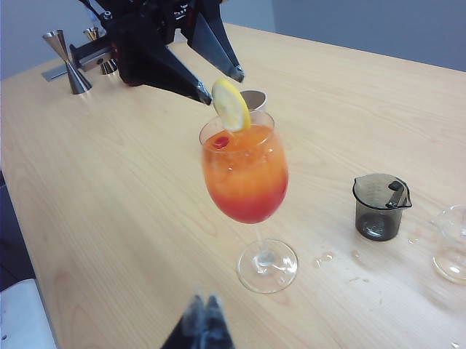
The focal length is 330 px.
**Question:** What is the Euclidean distance from the gripper fingertips to the lemon slice?
**Answer:** 22 cm

